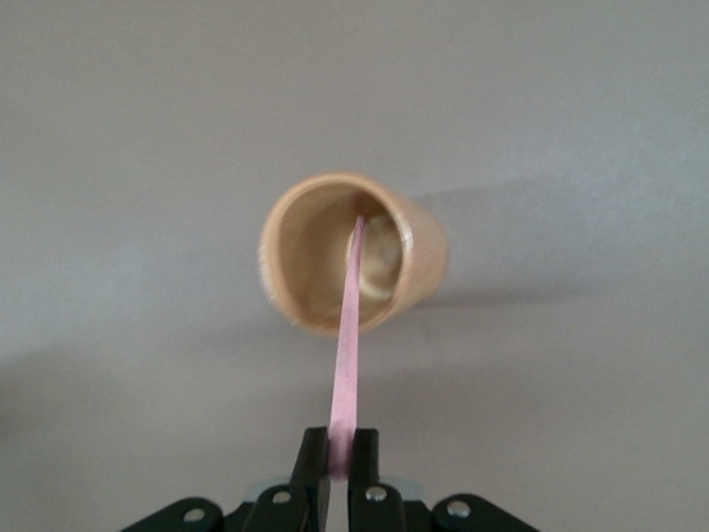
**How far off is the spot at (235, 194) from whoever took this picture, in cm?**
41 centimetres

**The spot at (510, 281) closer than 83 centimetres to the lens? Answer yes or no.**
Yes

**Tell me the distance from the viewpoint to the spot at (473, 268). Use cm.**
35 centimetres

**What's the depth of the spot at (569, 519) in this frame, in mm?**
340 millimetres

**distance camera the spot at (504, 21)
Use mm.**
343 millimetres

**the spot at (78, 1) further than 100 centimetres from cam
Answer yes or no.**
No

